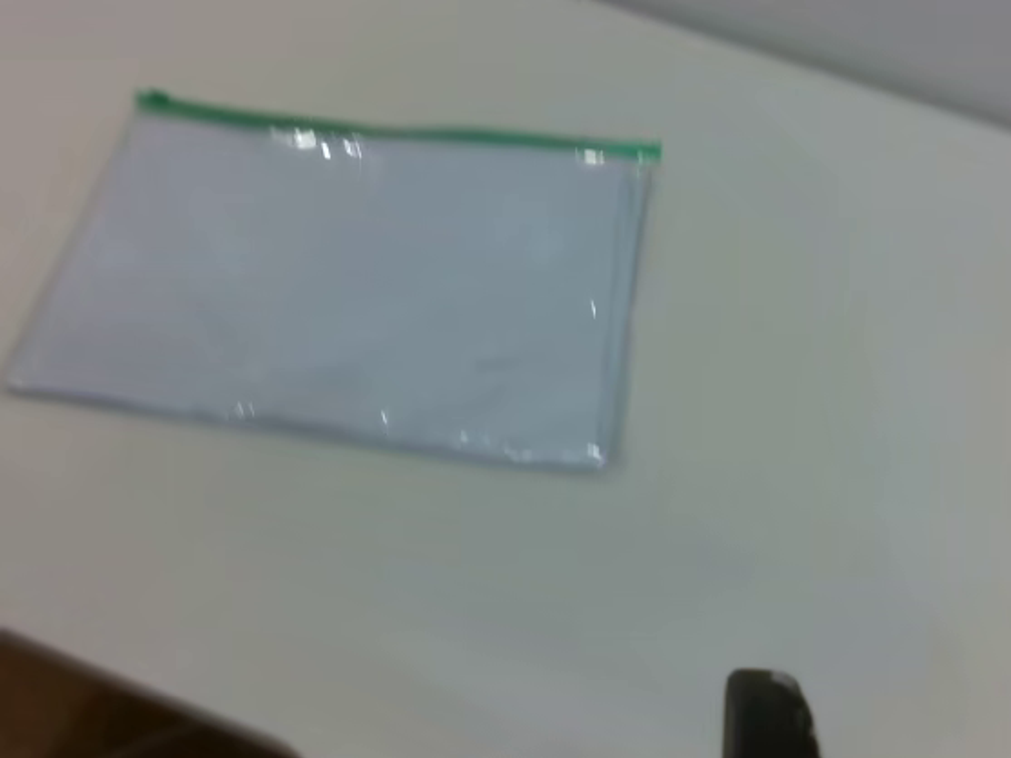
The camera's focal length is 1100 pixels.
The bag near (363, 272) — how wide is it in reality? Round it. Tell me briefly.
The real width of the bag near (363, 272) is roughly 31cm.
